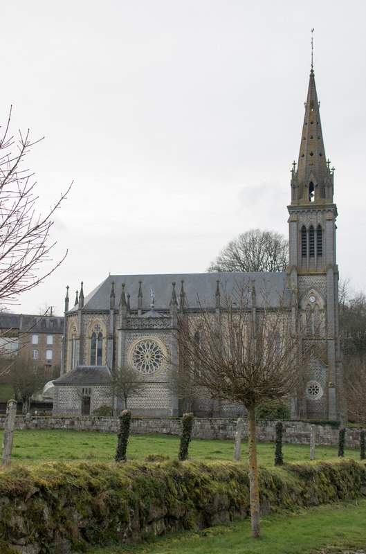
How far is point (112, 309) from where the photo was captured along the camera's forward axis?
187 feet

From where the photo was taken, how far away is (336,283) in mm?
53688

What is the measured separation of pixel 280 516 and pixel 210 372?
4.04m

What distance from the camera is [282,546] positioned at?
444 inches

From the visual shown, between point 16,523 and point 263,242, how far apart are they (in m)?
60.0

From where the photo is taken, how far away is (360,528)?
13359 mm

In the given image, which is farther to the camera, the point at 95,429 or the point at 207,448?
the point at 95,429

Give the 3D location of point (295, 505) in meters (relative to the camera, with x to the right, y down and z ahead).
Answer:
(2.70, 5.50, 15.94)

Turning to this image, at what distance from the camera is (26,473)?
941 cm

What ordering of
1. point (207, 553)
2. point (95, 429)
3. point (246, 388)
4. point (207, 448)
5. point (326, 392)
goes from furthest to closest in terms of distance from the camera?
point (326, 392) > point (95, 429) > point (207, 448) > point (246, 388) > point (207, 553)

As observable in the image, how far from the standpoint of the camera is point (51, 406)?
57188mm

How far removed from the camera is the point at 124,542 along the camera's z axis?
10547 mm

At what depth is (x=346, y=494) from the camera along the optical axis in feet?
61.6

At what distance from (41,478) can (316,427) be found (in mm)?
26121

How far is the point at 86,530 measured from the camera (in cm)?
990

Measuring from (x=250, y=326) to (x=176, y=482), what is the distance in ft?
20.1

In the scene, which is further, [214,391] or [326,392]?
[326,392]

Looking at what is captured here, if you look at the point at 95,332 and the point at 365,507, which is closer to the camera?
the point at 365,507

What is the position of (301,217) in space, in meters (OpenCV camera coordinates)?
(9.97, -5.04, 55.69)

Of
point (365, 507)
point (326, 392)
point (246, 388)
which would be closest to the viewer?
point (246, 388)

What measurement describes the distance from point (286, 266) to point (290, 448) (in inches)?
1391

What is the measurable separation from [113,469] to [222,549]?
222 centimetres

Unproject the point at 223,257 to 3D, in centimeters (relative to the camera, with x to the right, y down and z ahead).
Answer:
(420, -206, 6912)
